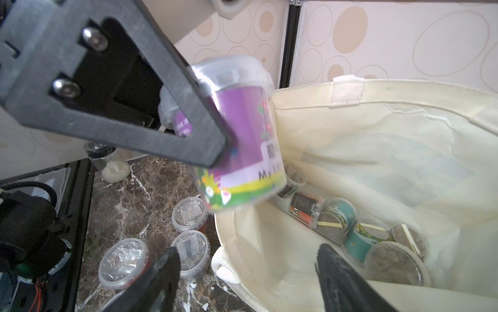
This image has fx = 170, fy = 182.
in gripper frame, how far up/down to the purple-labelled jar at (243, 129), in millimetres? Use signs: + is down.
-63
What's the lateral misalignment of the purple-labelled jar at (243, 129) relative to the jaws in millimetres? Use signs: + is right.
-3
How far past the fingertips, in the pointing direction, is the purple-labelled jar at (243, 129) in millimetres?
11
